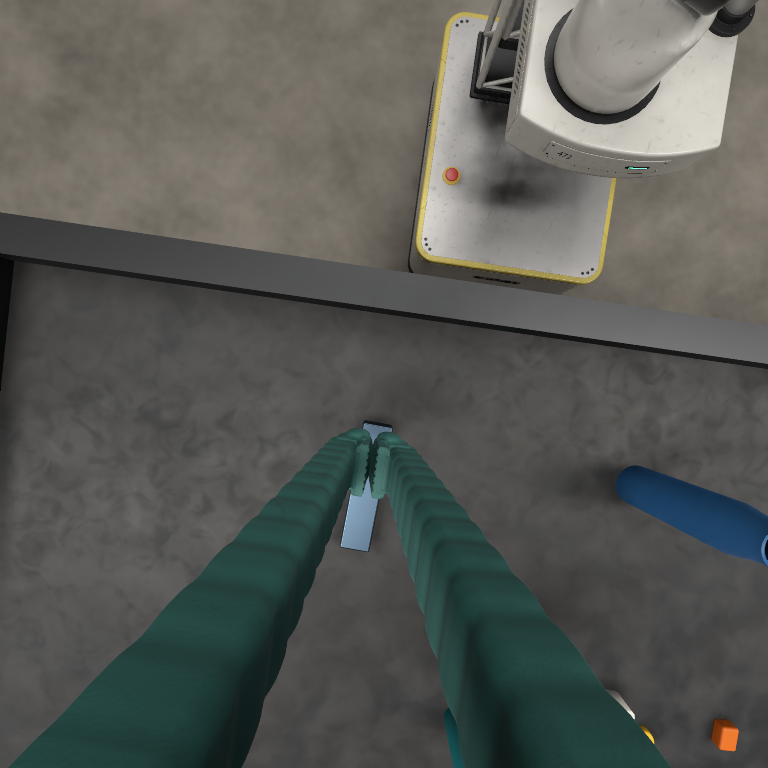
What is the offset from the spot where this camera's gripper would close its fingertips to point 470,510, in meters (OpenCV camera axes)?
(0.111, 0.084, 0.127)

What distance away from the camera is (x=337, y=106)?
1.23 meters

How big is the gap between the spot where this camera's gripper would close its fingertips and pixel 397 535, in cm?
17.0

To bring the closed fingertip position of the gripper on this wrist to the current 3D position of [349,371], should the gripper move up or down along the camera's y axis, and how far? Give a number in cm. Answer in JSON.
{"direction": "up", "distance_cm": 7.6}

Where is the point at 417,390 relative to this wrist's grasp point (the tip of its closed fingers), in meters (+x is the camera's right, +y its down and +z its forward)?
(0.049, -0.055, 0.120)

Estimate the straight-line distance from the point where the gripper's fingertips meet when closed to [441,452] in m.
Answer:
0.15

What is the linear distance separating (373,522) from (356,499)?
3.1cm

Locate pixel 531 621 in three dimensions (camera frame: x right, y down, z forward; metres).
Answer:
(0.036, 0.058, 0.089)

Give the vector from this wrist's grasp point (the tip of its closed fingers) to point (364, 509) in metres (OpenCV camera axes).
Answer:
(-0.010, 0.074, 0.101)

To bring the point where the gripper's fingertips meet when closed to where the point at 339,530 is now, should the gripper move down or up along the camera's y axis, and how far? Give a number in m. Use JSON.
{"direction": "down", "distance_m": 0.106}

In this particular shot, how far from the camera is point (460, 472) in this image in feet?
1.38

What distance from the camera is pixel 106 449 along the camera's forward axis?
16.11 inches

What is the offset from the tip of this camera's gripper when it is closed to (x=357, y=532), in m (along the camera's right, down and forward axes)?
(-0.018, 0.099, 0.102)

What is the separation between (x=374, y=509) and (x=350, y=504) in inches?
1.05

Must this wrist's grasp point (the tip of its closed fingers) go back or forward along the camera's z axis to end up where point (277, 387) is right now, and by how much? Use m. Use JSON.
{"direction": "forward", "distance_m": 0.116}

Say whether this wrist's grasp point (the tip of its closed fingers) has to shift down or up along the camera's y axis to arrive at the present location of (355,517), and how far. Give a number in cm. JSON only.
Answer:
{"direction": "down", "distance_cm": 8.3}

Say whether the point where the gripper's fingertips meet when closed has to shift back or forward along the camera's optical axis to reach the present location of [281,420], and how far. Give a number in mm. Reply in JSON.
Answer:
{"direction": "forward", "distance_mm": 117}

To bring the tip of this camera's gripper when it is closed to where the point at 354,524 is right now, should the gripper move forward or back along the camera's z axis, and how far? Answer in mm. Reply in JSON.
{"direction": "forward", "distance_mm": 101}

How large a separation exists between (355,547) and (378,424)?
0.14 metres

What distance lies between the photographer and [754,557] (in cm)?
28.0
